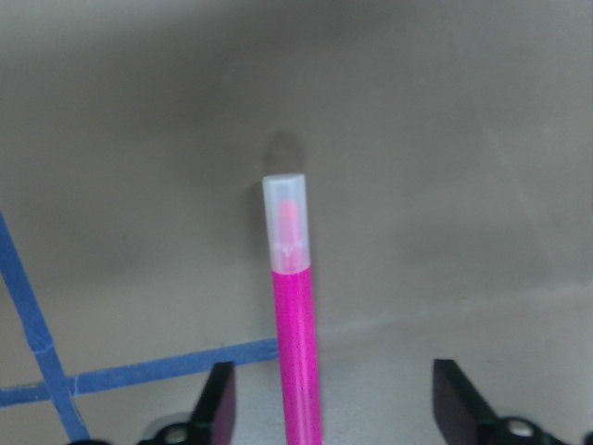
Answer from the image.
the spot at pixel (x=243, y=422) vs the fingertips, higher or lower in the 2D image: lower
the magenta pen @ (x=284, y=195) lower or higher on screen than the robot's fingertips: higher
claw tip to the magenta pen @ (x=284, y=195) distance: 7.1 centimeters
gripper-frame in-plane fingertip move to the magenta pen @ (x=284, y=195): left: 1.8 centimeters, up: 6.8 centimeters
